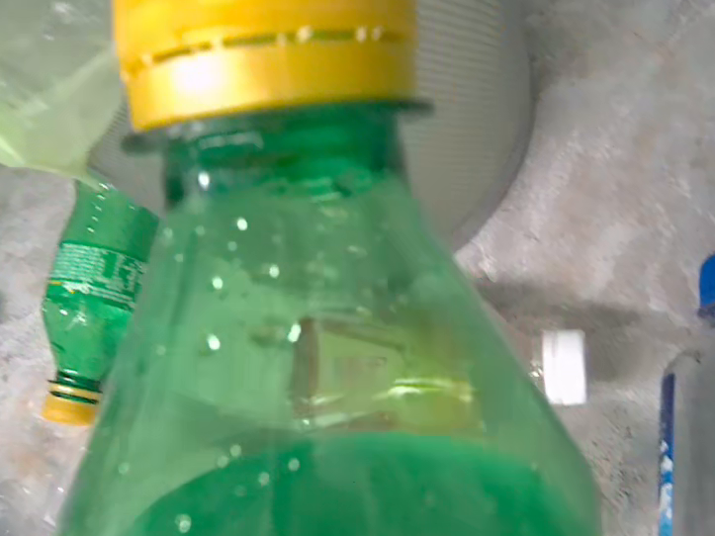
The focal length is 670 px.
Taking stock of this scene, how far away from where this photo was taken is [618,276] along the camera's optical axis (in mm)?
324

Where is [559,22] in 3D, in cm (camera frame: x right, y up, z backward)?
(11.6, 13.1, -39.4)

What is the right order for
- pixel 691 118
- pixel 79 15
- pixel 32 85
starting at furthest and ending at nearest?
pixel 691 118 → pixel 32 85 → pixel 79 15

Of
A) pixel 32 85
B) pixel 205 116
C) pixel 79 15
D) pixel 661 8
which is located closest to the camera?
pixel 205 116

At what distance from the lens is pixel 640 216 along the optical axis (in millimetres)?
332

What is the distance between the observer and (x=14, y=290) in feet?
1.593

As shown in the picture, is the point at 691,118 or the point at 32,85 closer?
the point at 32,85

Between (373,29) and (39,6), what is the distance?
13.2 cm

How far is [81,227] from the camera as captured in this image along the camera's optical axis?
15.51 inches

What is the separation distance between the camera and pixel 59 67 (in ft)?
0.612

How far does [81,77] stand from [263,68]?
150mm

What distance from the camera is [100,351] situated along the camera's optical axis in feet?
1.288

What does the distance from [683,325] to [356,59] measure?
0.286 metres

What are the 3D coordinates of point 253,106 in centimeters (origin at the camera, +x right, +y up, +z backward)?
(-0.9, 1.4, -6.2)

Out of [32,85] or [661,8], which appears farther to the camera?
[661,8]

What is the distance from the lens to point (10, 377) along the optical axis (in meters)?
0.454

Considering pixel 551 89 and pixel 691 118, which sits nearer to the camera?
pixel 691 118

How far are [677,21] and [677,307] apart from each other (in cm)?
15.3

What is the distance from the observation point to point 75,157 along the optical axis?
9.21 inches

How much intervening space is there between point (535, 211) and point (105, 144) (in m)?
0.219

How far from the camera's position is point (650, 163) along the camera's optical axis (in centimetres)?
34.0

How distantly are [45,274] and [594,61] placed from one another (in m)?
0.387

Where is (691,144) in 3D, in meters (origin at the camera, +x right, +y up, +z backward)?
(0.165, 0.056, -0.337)
